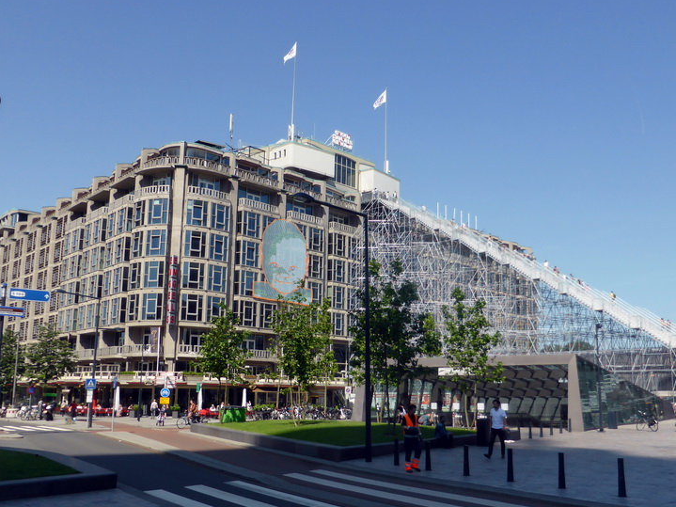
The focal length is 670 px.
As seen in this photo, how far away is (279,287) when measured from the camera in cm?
5375

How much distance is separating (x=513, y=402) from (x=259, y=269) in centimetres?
3462

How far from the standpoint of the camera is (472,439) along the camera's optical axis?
977 inches

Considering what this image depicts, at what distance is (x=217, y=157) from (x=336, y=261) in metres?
18.5

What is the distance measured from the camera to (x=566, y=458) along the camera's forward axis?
19.9 m

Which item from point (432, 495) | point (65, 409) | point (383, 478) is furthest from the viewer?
point (65, 409)

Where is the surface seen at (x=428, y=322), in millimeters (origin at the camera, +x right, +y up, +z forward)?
(3679, -2796, 27046)

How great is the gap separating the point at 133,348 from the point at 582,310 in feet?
132

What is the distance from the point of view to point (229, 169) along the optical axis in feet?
225

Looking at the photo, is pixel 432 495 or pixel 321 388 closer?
pixel 432 495

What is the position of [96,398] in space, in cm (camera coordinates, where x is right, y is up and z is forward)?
(-2431, -1464, 6868)

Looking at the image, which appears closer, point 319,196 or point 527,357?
point 527,357

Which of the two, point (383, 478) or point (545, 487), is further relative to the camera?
point (383, 478)

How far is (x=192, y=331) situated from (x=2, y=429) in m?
30.8

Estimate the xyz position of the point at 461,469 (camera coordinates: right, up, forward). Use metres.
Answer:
(3.25, -5.71, 17.38)

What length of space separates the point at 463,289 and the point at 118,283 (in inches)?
1311

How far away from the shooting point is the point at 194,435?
93.7 ft

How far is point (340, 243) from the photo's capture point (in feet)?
262

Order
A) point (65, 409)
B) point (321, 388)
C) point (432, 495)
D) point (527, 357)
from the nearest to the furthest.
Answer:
point (432, 495) < point (527, 357) < point (65, 409) < point (321, 388)

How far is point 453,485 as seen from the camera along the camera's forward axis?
14.8 m

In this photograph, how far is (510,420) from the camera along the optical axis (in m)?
39.0

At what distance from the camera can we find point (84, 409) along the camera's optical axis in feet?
187

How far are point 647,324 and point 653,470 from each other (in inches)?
1344
